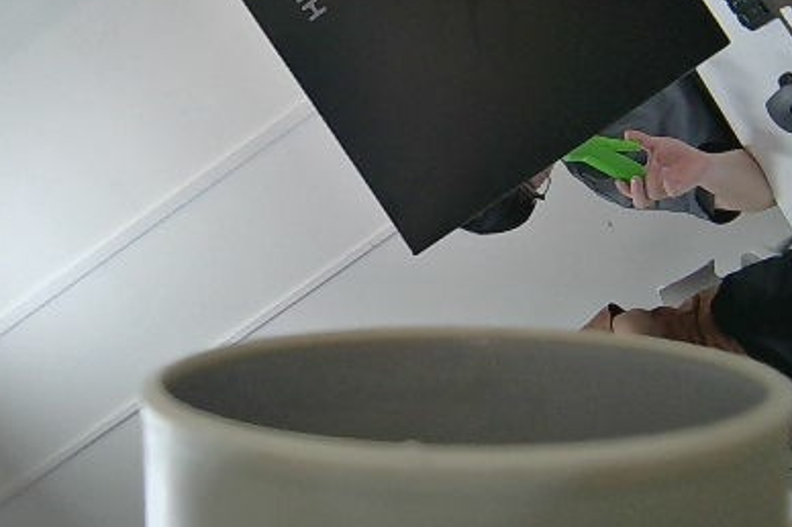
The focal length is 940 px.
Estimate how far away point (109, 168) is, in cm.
265.0
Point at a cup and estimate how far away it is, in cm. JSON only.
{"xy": [437, 509], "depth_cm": 8.9}
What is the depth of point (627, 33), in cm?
78.2
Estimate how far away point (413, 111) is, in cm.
79.3
